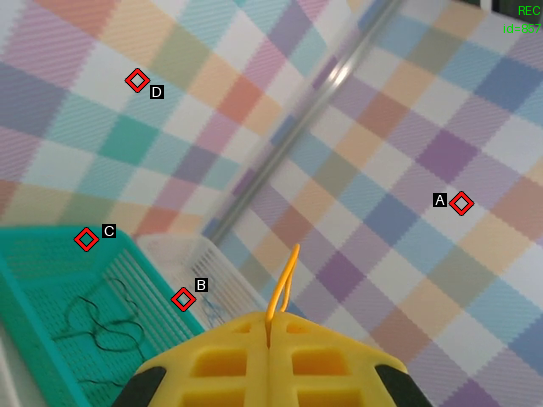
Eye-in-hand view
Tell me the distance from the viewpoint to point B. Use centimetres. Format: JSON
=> {"estimate_cm": 79.2}
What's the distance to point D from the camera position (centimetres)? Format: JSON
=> {"estimate_cm": 54.8}
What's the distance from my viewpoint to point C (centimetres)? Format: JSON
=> {"estimate_cm": 64.3}
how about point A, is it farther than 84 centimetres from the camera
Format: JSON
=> {"estimate": false}
